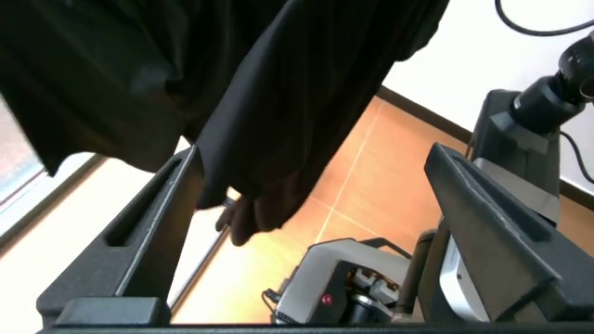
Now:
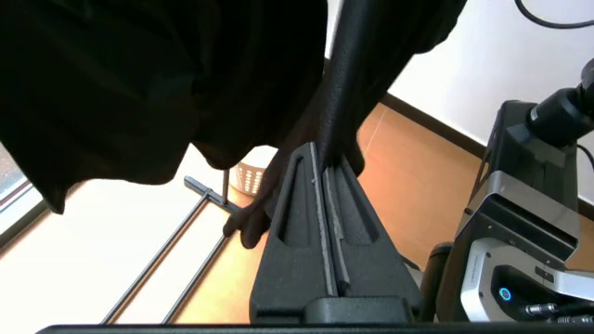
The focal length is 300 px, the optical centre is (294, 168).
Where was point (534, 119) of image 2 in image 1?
[517, 107]
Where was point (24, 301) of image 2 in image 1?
[30, 294]
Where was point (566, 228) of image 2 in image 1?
[548, 214]
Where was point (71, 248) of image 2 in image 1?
[74, 243]
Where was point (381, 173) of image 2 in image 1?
[379, 167]
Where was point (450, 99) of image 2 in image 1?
[447, 92]
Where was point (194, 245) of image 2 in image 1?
[194, 239]
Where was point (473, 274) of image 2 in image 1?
[453, 257]
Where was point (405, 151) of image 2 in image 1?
[402, 145]
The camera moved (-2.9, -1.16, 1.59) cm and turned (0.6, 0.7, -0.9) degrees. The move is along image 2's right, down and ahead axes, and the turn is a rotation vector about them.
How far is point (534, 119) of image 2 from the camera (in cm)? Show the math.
Match in image 1: (517, 107)
Lens distortion: small
Corrected for the turn = (517, 107) rotated by (-0.6, -0.7, 0.9) degrees = (512, 114)
Parallax in x = 512 - 534 = -22 px
Pixels from centre = 512 - 294 = 218 px
Depth = (focal length * move right - pixels from centre * move ahead) / parallax = (300 * (-2.9) - 218 * 1.59) / (-22) = (-870 - 346.62) / (-22) = -1216.62 / (-22) = 55.3 cm
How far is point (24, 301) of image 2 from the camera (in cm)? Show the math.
Match in image 1: (30, 294)
Lens distortion: small
Corrected for the turn = (30, 294) rotated by (-0.6, -0.7, 0.9) degrees = (20, 295)
Parallax in y = 295 - 301 = -6 px, too small to triangulate
Depth by eye: about 100.2 cm
